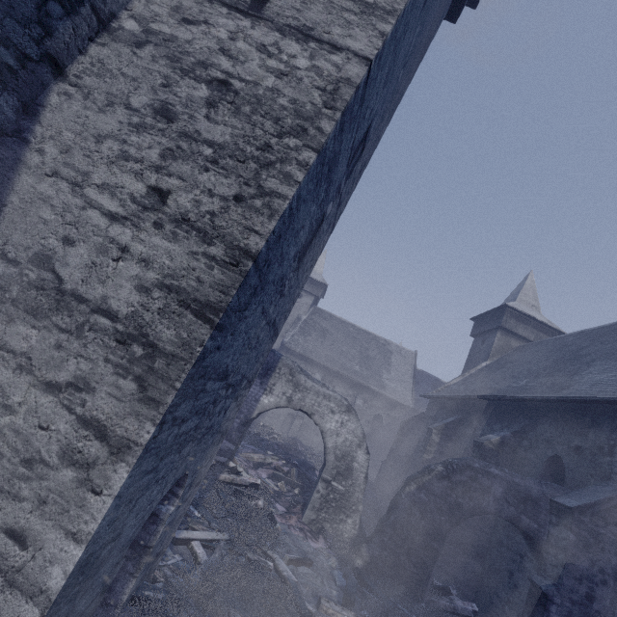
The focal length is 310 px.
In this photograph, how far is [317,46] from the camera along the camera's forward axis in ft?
10.2

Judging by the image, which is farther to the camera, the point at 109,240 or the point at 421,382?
the point at 421,382

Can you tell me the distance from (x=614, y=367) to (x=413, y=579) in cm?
952

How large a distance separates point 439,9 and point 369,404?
1057 inches

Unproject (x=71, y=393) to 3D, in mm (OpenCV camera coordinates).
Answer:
(-1645, 593, 2145)

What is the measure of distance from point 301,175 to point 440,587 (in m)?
11.3

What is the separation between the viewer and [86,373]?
2184 millimetres

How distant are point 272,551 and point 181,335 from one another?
6760mm

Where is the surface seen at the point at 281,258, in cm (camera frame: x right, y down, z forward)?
(-28, -53, 330)

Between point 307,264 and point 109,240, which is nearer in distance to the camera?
point 109,240

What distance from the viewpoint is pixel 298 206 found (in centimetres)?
297

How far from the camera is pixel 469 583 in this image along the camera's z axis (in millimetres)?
10391

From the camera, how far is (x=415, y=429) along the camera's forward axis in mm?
20094

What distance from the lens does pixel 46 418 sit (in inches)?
82.5

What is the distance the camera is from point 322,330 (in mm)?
32438

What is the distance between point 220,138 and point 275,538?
348 inches

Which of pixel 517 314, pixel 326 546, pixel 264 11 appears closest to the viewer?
pixel 264 11

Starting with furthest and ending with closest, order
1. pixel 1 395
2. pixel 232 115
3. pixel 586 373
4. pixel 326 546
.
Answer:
pixel 586 373, pixel 326 546, pixel 232 115, pixel 1 395

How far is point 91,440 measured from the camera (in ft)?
6.80

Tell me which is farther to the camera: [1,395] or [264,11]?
[264,11]

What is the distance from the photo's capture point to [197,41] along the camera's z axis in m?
3.06

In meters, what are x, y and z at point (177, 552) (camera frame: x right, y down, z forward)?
(-2.30, 4.30, 5.43)

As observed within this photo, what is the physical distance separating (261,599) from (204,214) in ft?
19.3
